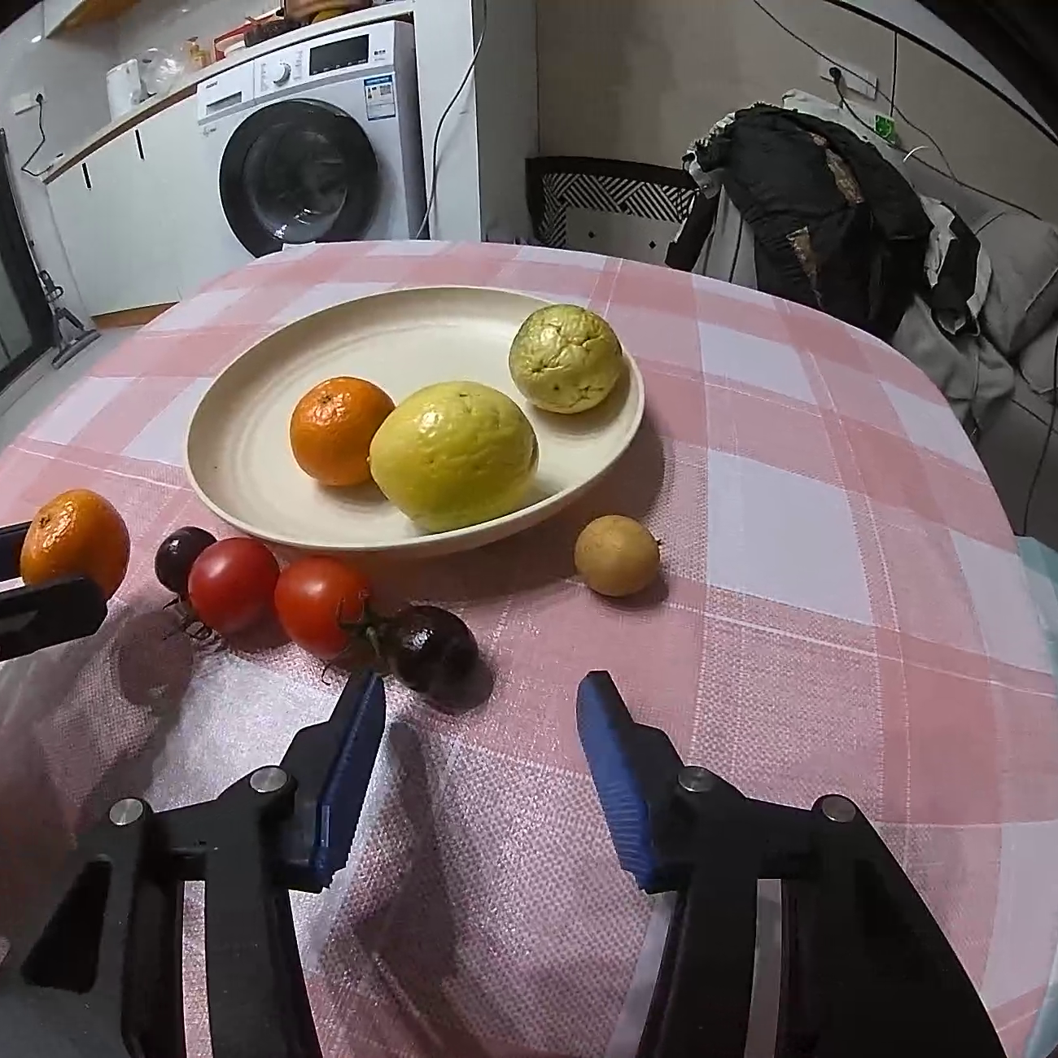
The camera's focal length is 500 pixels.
Query: Picture-wise, does getting the pink-and-white checked cloth at x=845, y=633 to the round cream plate at x=403, y=339 require moving it down or up?
A. down
B. up
Result: B
Query: Compared to the small tan round fruit at x=615, y=556, does the red tomato at x=235, y=574 lie to the left or the right in this wrist-camera image?
A. left
B. right
Result: A
Query: Taking the pink-and-white checked cloth at x=845, y=633 as the reference, is the round cream plate at x=403, y=339 closer or farther from the camera's point of view?
A. farther
B. closer
Result: A
Query: Which is it in the photo: is the round cream plate at x=403, y=339 up or down from the small tan round fruit at x=615, y=556?
A. up
B. down
Result: A
Query: Relative to the red tomato at x=235, y=574, where is the round cream plate at x=403, y=339 along the camera's left/right, up/down and forward/back axes?
A. 3 centimetres to the right, 13 centimetres down and 12 centimetres forward
B. 3 centimetres to the left, 13 centimetres up and 12 centimetres forward
C. 3 centimetres to the left, 13 centimetres down and 12 centimetres forward
D. 3 centimetres to the right, 13 centimetres up and 12 centimetres forward
Result: D
Query: The small tan round fruit at x=615, y=556 is where the pink-and-white checked cloth at x=845, y=633 has to end up. Which way does it move, left or right?
A. right
B. left
Result: B
